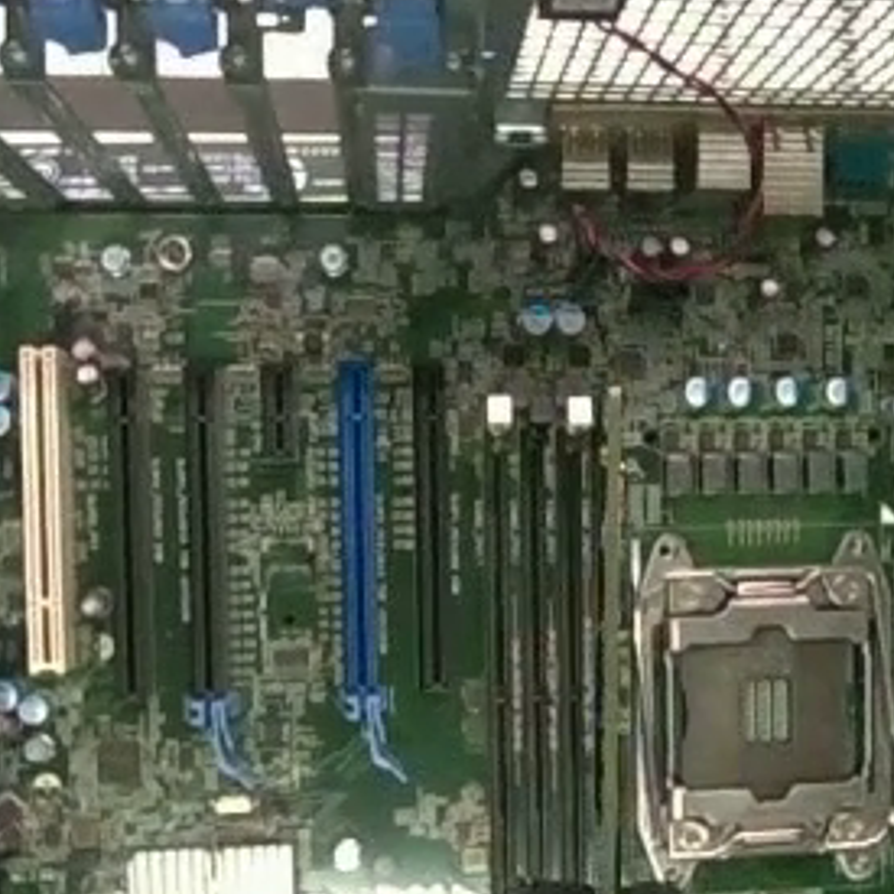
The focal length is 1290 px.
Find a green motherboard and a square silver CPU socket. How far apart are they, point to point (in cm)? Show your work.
Green motherboard: pixel (401, 573), depth ≈ 35.9 cm
Square silver CPU socket: pixel (768, 739), depth ≈ 37.1 cm
Difference in the image plane ≈ 11.5 cm
Depth difference = 37.1 − 35.9 = 1.2 cm
Total distance = √(difference in the image plane² + depth difference²) = √(11.5² + 1.2²) = 11.6 cm
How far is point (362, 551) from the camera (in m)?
0.350
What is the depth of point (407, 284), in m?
0.357
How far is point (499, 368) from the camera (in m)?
0.361
